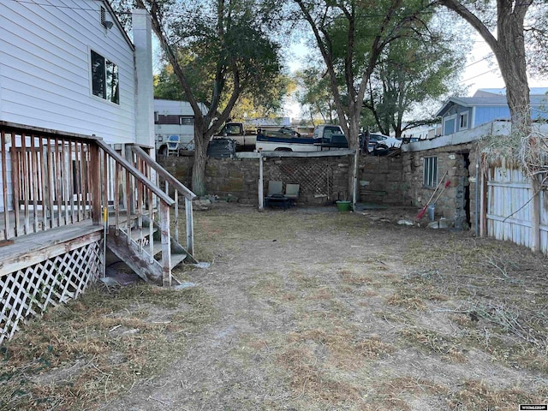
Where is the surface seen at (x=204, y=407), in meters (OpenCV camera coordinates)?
(-0.40, 1.15, 2.23)

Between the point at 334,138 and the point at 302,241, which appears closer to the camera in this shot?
the point at 302,241

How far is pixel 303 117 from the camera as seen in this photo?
38688 millimetres

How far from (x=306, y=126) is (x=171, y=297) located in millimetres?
36394

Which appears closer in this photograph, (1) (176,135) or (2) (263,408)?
(2) (263,408)

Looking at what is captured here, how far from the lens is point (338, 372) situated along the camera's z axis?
2.58 metres

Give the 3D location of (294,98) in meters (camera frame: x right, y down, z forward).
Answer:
(1.81, -9.64, 35.25)

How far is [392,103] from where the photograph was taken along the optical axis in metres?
19.3

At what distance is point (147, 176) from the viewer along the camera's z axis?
550 cm

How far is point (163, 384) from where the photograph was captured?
96.7 inches

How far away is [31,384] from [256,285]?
250 centimetres

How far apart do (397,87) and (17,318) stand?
19.8 meters

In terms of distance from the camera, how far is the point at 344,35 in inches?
527

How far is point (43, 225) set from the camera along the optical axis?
366 cm

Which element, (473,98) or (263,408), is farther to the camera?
(473,98)

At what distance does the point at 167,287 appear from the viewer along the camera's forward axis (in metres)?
4.29

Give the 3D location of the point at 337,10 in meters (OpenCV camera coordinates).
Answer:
(2.07, -6.31, 12.72)

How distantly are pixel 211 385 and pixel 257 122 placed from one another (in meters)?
29.4

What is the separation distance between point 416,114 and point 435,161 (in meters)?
14.2

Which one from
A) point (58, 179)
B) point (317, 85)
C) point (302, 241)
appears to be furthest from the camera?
point (317, 85)

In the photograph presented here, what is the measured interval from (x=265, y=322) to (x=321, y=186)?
33.2 feet

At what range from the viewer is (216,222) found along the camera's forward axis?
966 cm

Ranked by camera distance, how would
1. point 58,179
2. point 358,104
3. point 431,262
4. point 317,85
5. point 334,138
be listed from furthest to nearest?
1. point 317,85
2. point 334,138
3. point 358,104
4. point 431,262
5. point 58,179
